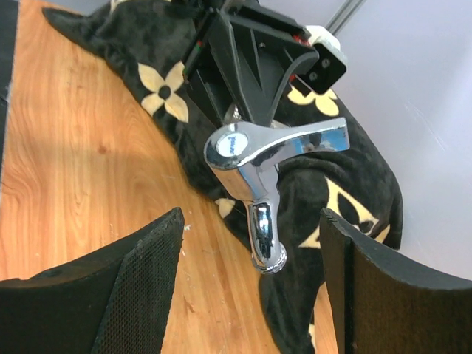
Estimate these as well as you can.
<question>Is the chrome tap located at (265,169) less than 1 cm away from the gripper tips or not? Reply YES or NO.</question>
<answer>NO</answer>
